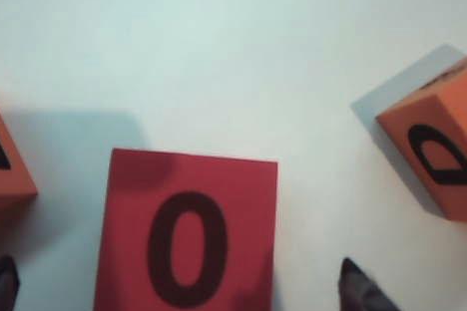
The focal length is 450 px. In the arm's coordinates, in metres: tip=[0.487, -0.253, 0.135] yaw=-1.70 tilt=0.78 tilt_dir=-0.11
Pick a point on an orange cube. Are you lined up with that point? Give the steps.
Orange cube: pixel (461, 131)
Going straight down, the gripper lands at: (189, 259)
Gap right in the image ≈ 0.084 m
Gap up in the image ≈ 0.039 m
Image right, in the arm's axes = (cos(yaw), sin(yaw)) = (cos(-1.70), sin(-1.70)) = (-0.129, -0.992)
Image up, in the arm's axes = (-sin(yaw), cos(yaw)) = (0.992, -0.129)
Move = gap right × image right + gap up × image up = 0.084 × (-0.129, -0.992) + 0.039 × (0.992, -0.129) = (0.028, -0.088) m
Goal = tip + move = (0.487, -0.253) + (0.028, -0.088) = (0.515, -0.341) m
Distance to move = √(0.028² + (-0.088)²) = 0.092 m
Lined up (within 0.02 m)? 0.092 ≥ 0.02, so no
